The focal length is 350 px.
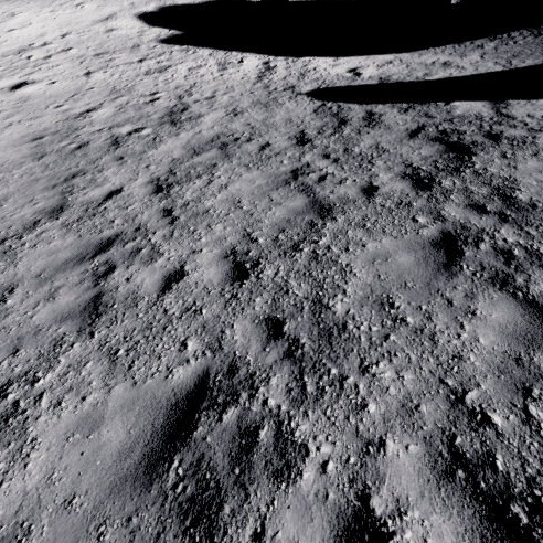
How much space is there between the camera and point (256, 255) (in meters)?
5.68

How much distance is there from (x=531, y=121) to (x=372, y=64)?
10725 mm

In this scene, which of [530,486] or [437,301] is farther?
[437,301]

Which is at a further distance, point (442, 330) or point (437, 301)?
point (437, 301)

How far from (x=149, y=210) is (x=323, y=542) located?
661 centimetres

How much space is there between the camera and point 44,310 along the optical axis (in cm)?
536

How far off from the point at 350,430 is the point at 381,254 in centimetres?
274

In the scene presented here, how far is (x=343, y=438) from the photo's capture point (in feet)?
10.2

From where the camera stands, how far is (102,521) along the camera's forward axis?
2.99 metres

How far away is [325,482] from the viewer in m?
2.87

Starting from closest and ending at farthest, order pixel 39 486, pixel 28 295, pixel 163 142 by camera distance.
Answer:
pixel 39 486, pixel 28 295, pixel 163 142

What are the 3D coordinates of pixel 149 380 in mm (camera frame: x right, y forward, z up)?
(-1337, 4047, -1206)

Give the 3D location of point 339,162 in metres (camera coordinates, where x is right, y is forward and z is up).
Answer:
(1.65, 8.31, 2.60)

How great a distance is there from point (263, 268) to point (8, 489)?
3.61 metres

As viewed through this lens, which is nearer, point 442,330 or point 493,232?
point 442,330

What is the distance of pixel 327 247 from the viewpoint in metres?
5.50

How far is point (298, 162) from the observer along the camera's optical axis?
8.62m

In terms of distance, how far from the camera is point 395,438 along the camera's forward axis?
119 inches

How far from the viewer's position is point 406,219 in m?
5.81

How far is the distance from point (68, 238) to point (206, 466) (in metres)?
5.56

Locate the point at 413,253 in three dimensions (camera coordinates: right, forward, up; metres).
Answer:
(2.08, 5.01, 0.27)

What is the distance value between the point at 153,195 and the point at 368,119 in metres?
6.97

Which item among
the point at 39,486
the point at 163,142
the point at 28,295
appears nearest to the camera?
the point at 39,486
